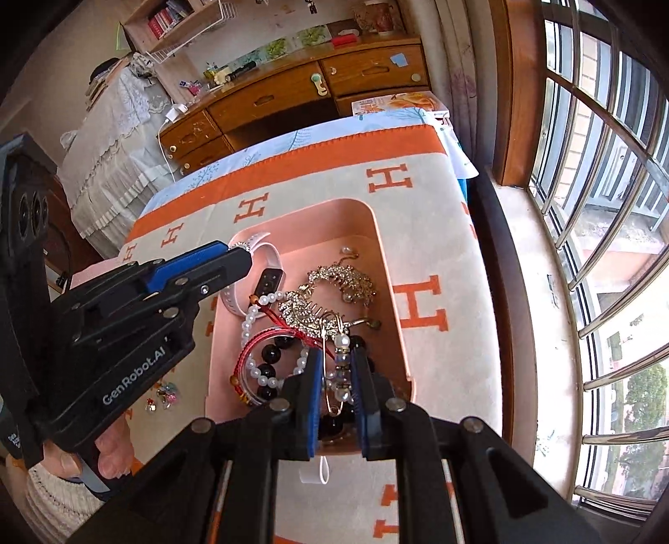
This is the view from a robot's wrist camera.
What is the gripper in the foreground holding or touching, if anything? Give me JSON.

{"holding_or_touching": "what looks like a piece of metallic jewellery between its blue-lined jaws"}

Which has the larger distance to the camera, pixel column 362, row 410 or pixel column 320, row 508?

It would be pixel column 320, row 508.

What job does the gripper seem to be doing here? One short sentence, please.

It seems to be picking up or sorting jewellery from a tray.

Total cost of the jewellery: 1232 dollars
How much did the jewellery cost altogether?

1232 dollars

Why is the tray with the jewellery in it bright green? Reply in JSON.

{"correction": "The tray is not green; it is pink."}

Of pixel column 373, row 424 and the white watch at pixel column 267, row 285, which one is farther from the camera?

The white watch at pixel column 267, row 285 is deeper.

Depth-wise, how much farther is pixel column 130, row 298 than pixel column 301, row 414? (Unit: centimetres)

Approximately 4.3 cm.

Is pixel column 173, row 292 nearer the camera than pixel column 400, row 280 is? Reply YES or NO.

YES

